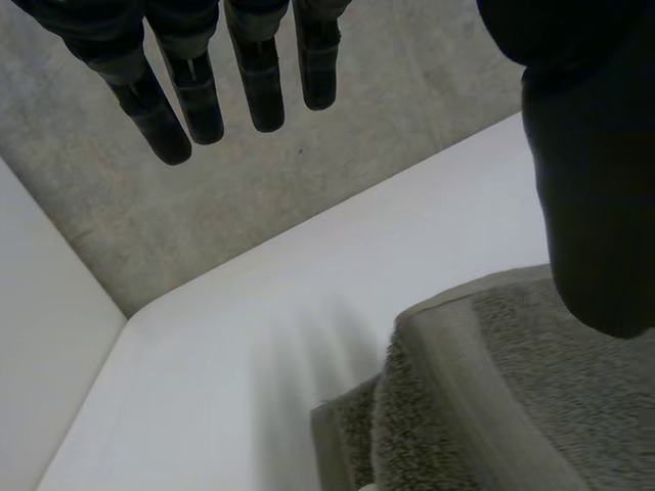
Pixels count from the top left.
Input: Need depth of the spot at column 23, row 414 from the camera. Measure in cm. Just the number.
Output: 35.7
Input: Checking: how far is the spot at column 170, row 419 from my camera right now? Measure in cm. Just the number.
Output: 33.1
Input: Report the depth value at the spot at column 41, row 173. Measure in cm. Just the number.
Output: 54.4
